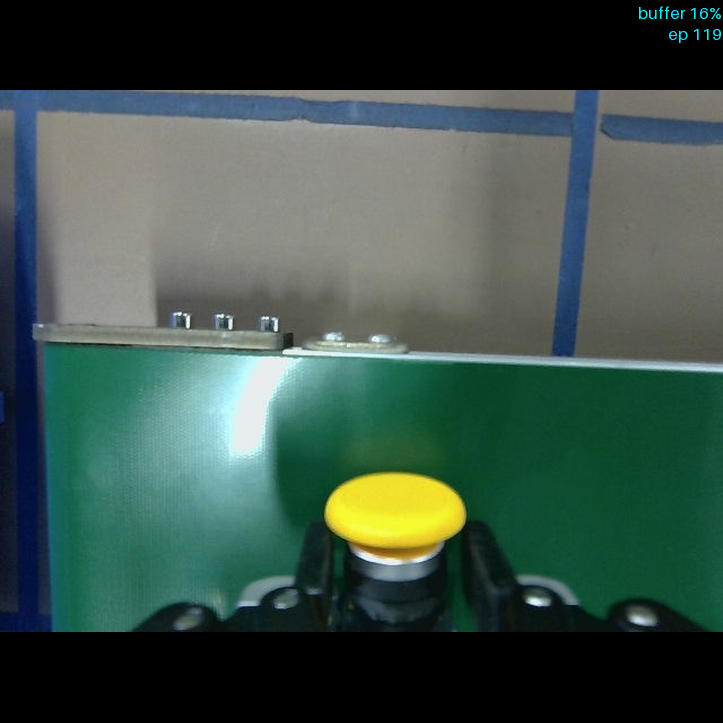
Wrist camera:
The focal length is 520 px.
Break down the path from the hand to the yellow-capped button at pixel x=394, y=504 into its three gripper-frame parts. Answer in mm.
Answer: left: 4mm, up: 18mm, back: 9mm
